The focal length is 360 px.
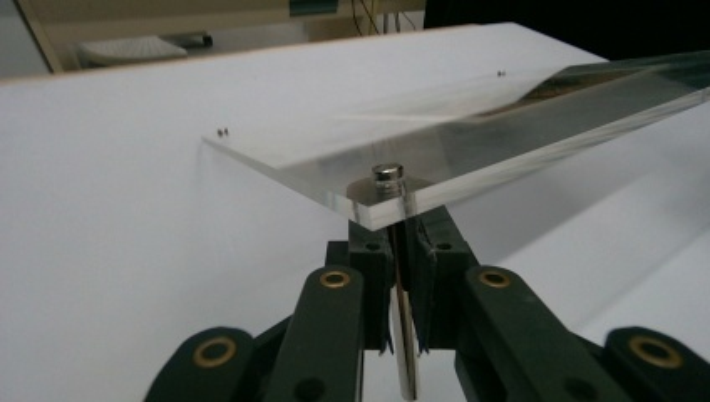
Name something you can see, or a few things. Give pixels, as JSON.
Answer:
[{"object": "thin metal standoff pin", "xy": [402, 335]}]

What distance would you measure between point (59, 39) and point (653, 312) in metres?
1.45

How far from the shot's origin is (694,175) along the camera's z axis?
294 millimetres

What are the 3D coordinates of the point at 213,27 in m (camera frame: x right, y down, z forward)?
(-0.491, -0.605, 1.263)

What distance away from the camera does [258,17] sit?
131.2 cm

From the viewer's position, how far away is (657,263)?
0.22m

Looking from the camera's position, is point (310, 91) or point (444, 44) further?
point (444, 44)

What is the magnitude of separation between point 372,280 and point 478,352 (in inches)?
0.99

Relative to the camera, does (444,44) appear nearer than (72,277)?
No

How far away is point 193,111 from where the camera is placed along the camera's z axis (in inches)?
12.18

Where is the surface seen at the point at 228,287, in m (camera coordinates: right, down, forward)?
(-0.063, 0.044, 0.184)

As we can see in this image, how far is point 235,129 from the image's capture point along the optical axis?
0.29 meters

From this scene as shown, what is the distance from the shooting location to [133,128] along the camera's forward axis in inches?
11.16

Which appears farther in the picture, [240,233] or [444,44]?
[444,44]

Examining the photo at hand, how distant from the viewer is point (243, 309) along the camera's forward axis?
0.575 feet

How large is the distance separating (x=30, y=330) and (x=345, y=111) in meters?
0.26

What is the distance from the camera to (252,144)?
27.1 centimetres

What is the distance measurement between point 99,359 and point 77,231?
0.278 ft
